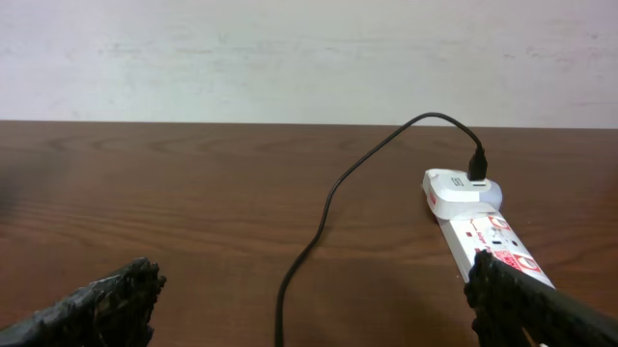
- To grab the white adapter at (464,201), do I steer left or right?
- Right
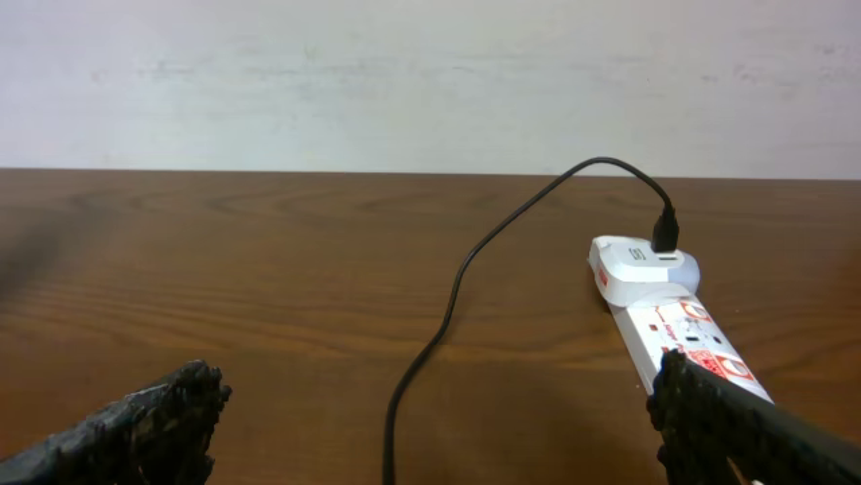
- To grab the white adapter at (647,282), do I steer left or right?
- Right
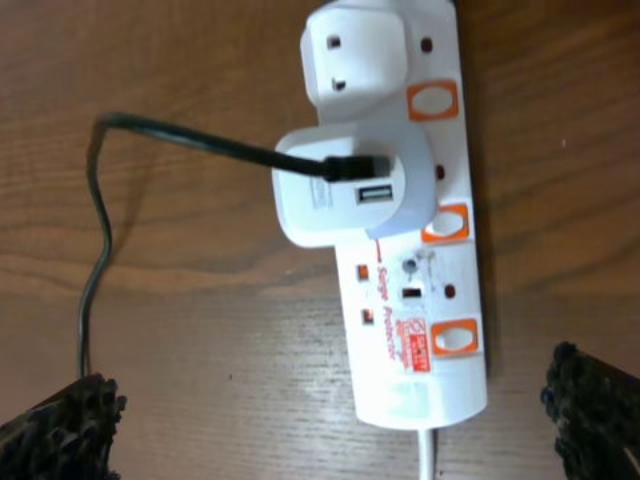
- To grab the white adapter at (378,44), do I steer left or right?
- Right
